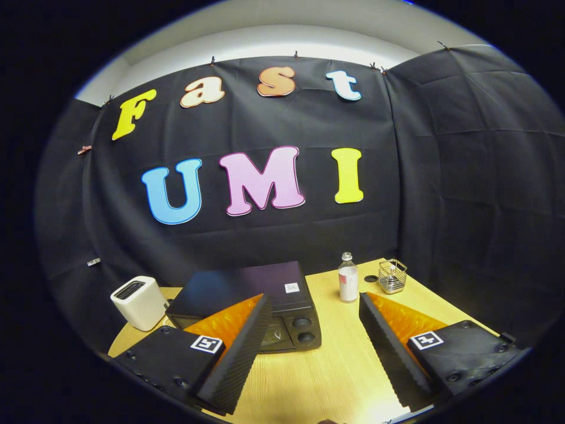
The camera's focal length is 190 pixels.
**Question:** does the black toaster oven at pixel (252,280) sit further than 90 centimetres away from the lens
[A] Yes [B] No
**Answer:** B

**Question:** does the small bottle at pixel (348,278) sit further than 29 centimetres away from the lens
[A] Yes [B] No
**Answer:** A

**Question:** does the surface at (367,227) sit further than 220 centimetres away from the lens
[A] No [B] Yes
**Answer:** A

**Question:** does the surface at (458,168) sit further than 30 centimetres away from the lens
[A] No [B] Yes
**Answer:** B

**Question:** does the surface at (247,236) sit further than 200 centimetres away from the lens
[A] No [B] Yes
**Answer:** A

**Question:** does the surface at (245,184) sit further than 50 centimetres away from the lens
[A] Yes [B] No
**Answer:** A

